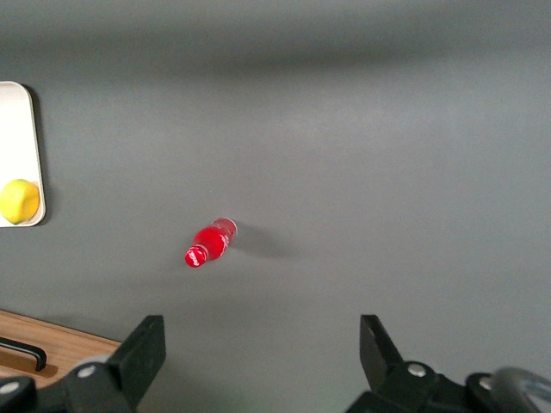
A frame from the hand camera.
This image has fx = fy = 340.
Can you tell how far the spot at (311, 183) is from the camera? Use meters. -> I'd say 0.625 m.
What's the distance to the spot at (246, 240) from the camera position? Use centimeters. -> Roughly 64.3 cm from the viewpoint.
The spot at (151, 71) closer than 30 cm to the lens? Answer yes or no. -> no
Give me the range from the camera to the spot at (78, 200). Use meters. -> I'd estimate 0.646 m.
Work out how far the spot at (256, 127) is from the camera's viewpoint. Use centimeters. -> Somewhere near 61.4 cm.
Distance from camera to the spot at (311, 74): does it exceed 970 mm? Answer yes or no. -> no
